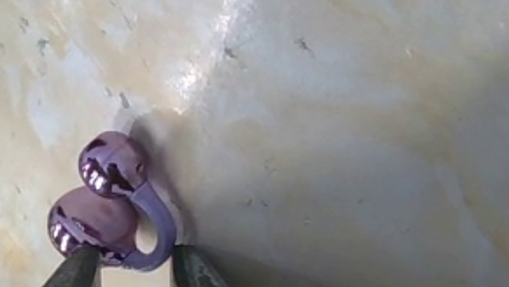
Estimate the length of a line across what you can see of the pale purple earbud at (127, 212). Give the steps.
Real span: about 2.1 cm
Edge pixels: (82, 188), (176, 238)
Apparent span = sqrt((176 - 82)^2 + (238 - 188)^2) = 106 px
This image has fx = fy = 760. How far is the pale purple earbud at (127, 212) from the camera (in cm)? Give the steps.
Distance = focal length * real span / apparent span = 760 * 2.1 / 106 = 15.1 cm
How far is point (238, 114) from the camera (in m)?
0.121
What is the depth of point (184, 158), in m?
0.138
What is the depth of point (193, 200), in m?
0.141
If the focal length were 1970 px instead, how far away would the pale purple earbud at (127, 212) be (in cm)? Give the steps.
Distance = focal length * real span / apparent span = 1970 * 2.1 / 106 = 39.0 cm
